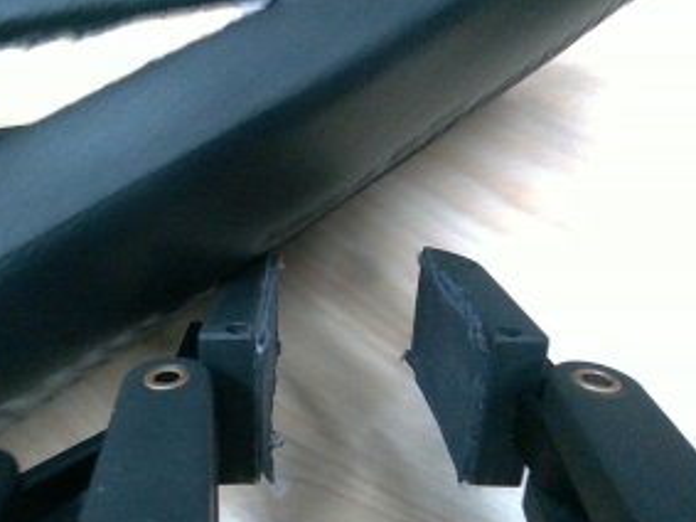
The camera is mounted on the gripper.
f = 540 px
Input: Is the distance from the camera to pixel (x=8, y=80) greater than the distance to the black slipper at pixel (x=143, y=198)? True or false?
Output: True.
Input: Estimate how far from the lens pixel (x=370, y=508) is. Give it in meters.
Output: Depth: 0.125 meters.
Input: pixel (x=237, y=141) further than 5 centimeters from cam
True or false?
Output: True.
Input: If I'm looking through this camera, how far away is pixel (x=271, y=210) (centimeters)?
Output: Roughly 9.9 centimeters.
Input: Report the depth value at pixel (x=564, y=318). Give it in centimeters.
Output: The depth is 15.1 centimeters.
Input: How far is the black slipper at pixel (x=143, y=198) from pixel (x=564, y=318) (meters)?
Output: Looks like 0.120 meters.
